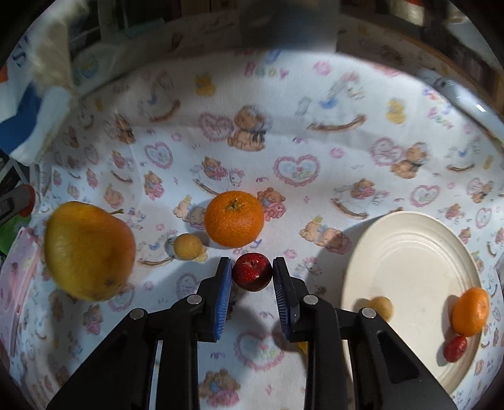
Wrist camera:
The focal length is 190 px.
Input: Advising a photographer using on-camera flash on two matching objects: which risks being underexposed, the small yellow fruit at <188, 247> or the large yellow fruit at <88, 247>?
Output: the small yellow fruit
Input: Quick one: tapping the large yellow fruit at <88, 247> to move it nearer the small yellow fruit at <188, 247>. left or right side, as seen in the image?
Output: left
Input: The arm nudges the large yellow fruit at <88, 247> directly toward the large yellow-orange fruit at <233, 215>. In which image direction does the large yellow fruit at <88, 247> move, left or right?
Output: right
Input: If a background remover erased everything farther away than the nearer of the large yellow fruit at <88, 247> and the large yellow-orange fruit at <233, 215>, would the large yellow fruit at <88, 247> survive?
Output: yes
